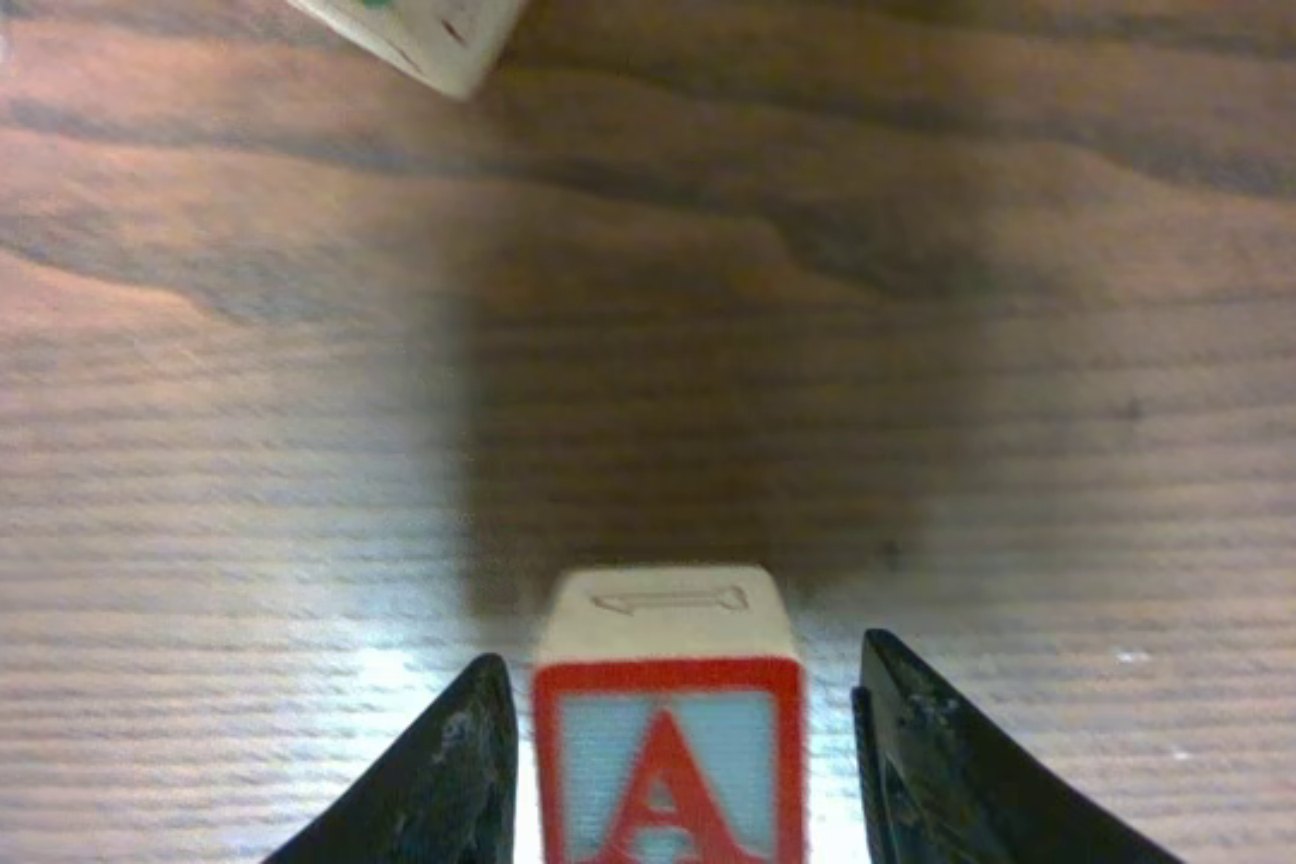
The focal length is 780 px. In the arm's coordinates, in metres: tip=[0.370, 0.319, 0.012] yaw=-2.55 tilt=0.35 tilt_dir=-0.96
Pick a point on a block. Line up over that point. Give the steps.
Block: pixel (668, 675)
Where the gripper would land: (662, 714)
Offset right in the picture ~ 0.002 m
Offset up in the picture ~ 0.010 m
Picture right, in the arm's axes = (cos(yaw), sin(yaw)) = (cos(-2.55), sin(-2.55)) = (-0.830, -0.558)
Picture up, in the arm's axes = (-sin(yaw), cos(yaw)) = (0.558, -0.830)
Move = offset right * picture right + offset up * picture up = 0.002 * (-0.830, -0.558) + 0.010 * (0.558, -0.830) = (0.004, -0.009) m
New position = tip + move = (0.370, 0.319) + (0.004, -0.009) = (0.374, 0.310) m
Distance to move = sqrt(0.004**2 + (-0.009)**2) = 0.010 m
Lined up already (within 0.02 m)? 0.010 < 0.02, so yes
